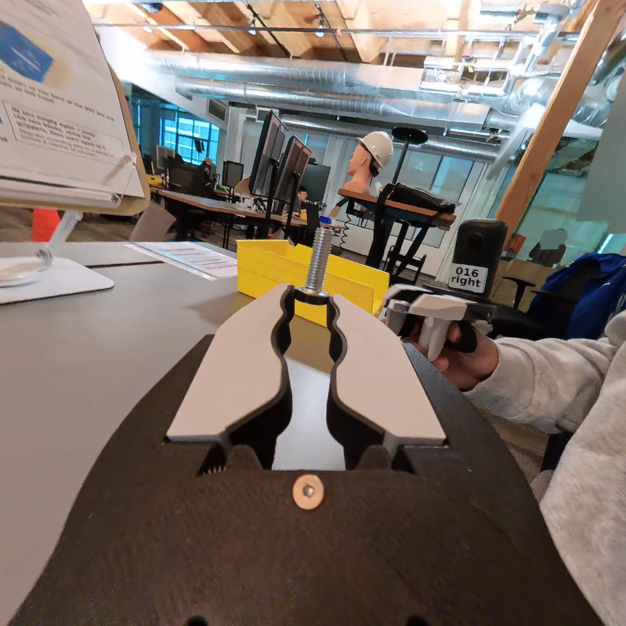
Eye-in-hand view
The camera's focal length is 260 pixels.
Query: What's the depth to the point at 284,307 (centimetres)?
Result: 11.4
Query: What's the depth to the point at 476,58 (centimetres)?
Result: 335.2
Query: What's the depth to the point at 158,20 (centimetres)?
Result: 441.1
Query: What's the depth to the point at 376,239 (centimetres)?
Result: 180.2
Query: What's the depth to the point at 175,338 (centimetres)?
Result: 34.5
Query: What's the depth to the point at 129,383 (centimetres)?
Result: 25.7
